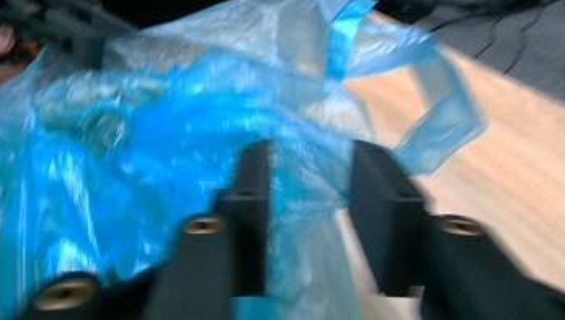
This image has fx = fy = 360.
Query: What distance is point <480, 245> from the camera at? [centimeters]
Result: Around 6.6 cm.
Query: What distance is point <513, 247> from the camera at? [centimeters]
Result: Around 29.5 cm.
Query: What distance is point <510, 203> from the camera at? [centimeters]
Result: Around 31.8 cm.
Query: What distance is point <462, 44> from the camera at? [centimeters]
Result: Around 136.1 cm.
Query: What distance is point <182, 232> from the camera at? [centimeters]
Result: Around 6.9 cm.
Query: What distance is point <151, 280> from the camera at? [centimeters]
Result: Around 6.8 cm.
